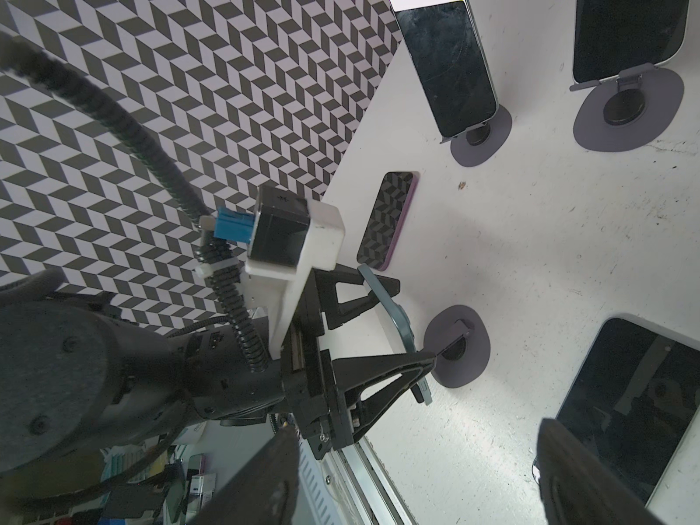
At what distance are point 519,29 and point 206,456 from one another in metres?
0.933

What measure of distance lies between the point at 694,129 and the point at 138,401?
0.423 m

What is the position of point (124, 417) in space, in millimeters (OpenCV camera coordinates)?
(-99, 66, 151)

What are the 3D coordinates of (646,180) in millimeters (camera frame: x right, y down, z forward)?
(260, -70, 212)

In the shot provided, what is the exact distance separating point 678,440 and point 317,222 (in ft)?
0.877

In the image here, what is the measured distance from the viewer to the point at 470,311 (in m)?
0.305

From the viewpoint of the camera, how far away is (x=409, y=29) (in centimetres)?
30.3

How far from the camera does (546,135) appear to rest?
29.7 cm

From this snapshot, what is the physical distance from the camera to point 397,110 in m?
0.536

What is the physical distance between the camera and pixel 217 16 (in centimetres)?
53.5

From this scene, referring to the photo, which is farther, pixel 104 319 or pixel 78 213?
pixel 78 213

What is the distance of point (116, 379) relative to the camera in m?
0.144

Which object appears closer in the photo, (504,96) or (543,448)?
(543,448)

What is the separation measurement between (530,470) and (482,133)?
36.0 cm

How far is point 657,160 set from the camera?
0.690ft

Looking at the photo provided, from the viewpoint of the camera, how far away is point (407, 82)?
1.766 feet

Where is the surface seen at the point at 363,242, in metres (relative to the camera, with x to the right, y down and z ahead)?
(0.028, -0.029, 0.477)

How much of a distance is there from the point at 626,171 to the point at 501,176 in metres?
0.123

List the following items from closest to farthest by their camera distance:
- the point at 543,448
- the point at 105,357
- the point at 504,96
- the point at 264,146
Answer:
the point at 543,448, the point at 105,357, the point at 504,96, the point at 264,146

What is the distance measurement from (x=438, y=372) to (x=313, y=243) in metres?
0.229

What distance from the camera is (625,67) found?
189 millimetres

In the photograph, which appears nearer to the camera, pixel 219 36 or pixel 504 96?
pixel 504 96

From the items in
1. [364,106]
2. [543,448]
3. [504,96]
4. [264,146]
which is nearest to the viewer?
[543,448]
